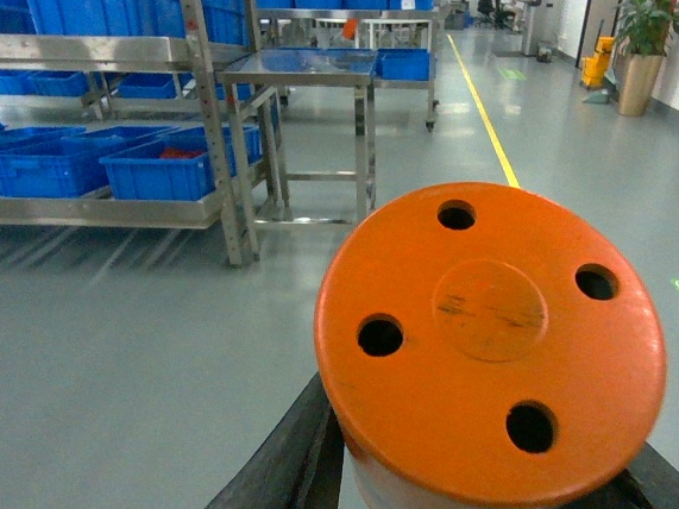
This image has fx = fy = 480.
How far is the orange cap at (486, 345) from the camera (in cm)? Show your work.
True size ≈ 4.8 cm
Opposite edges: (323, 284), (657, 409)
Size in pixels = √((657 − 323)² + (409 − 284)²) = 357 px
Distance from the camera = focal length × true size / size in pixels = 480 × 4.8 / 357 = 6.5 cm
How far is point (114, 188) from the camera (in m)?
1.690
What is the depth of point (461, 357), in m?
0.064
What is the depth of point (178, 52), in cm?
148.4
